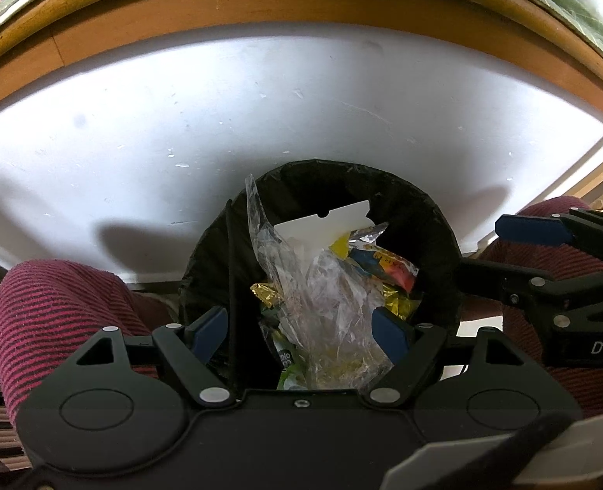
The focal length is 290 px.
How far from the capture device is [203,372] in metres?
0.069

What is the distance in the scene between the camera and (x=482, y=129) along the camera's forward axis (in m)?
0.291

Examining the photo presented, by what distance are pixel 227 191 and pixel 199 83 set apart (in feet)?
0.566

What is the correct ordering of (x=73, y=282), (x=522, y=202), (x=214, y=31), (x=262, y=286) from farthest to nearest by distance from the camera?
1. (x=522, y=202)
2. (x=262, y=286)
3. (x=73, y=282)
4. (x=214, y=31)

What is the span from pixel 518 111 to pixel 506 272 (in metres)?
0.283

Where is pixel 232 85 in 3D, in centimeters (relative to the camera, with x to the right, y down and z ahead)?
(-6.0, -13.8, 22.2)

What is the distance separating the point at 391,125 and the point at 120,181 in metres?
0.331

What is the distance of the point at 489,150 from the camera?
330mm

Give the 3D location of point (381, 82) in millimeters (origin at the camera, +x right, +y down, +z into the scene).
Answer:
(75, -150, 233)

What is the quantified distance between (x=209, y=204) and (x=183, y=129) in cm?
14.3

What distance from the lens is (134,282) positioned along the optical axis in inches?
25.21

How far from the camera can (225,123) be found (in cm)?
26.2

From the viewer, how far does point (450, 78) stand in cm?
22.4

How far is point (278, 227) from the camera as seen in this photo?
363 millimetres

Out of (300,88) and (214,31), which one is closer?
(214,31)

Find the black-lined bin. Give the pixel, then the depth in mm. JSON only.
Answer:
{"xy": [428, 237], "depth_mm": 332}

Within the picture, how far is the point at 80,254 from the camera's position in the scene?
1.540ft

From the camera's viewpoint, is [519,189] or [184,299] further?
[519,189]
